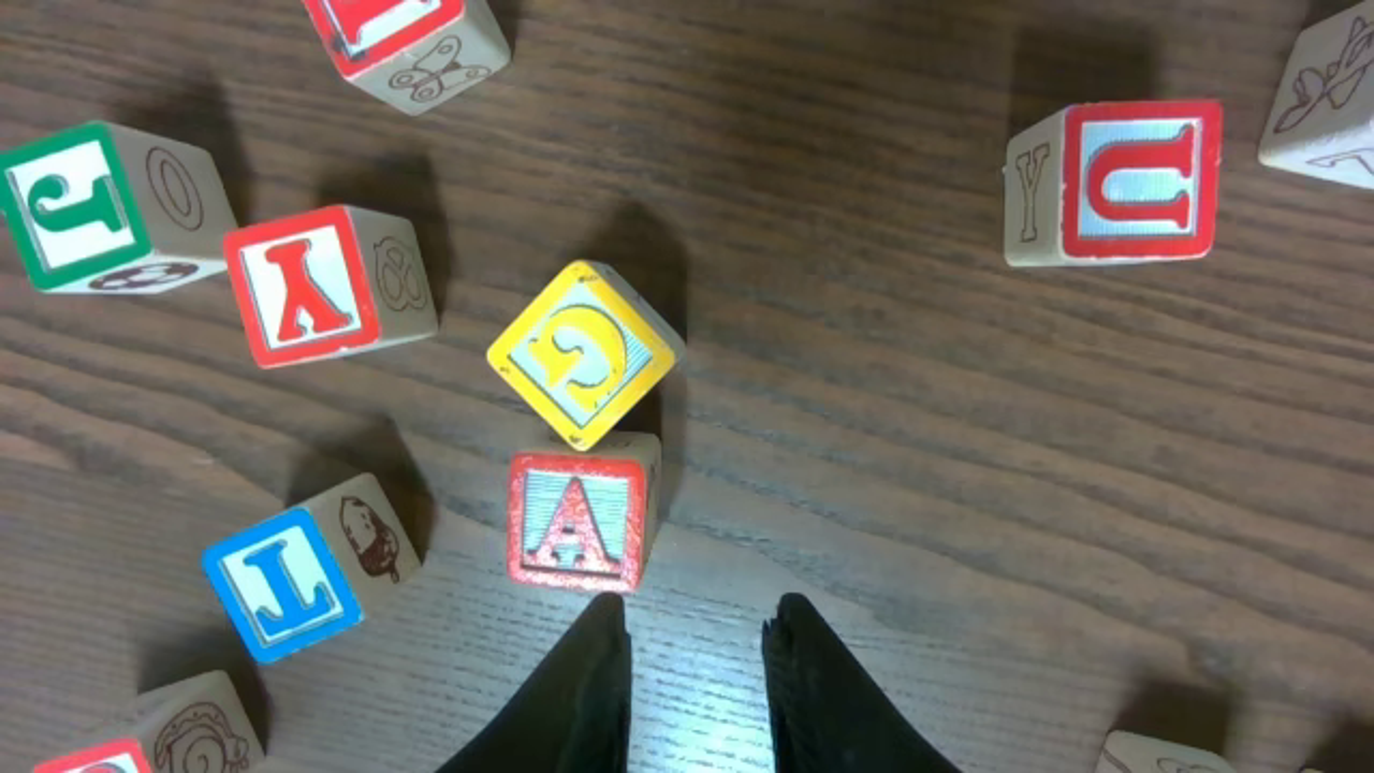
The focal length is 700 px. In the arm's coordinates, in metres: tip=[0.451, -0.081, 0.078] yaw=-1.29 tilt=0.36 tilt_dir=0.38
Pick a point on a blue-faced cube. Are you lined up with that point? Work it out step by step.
Blue-faced cube: pixel (312, 570)
Spot straight below the gripper: (701, 485)
Gap right in the image ≈ -0.086 m
Gap up in the image ≈ -0.015 m
Image right, in the arm's axes = (cos(yaw), sin(yaw)) = (cos(-1.29), sin(-1.29)) = (0.277, -0.961)
Image up, in the arm's axes = (-sin(yaw), cos(yaw)) = (0.961, 0.277)
Move = gap right * image right + gap up * image up = -0.086 * (0.277, -0.961) + (-0.015) * (0.961, 0.277) = (-0.038, 0.078) m
Target = tip + move = (0.451, -0.081) + (-0.038, 0.078) = (0.413, -0.003) m
Distance to move = sqrt((-0.038)^2 + 0.078^2) = 0.087 m
Lined up (within 0.02 m)? 0.087 >= 0.02, so no
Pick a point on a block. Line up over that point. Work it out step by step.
Block: pixel (589, 346)
Spot straight below the gripper: (701, 485)
Gap right in the image ≈ -0.023 m
Gap up in the image ≈ 0.037 m
Image right, in the arm's axes = (cos(yaw), sin(yaw)) = (cos(-1.29), sin(-1.29)) = (0.277, -0.961)
Image up, in the arm's axes = (-sin(yaw), cos(yaw)) = (0.961, 0.277)
Move = gap right * image right + gap up * image up = -0.023 * (0.277, -0.961) + 0.037 * (0.961, 0.277) = (0.029, 0.032) m
Target = tip + move = (0.451, -0.081) + (0.029, 0.032) = (0.480, -0.049) m
Distance to move = sqrt(0.029^2 + 0.032^2) = 0.043 m
Lined up already (within 0.02 m)? 0.043 >= 0.02, so no
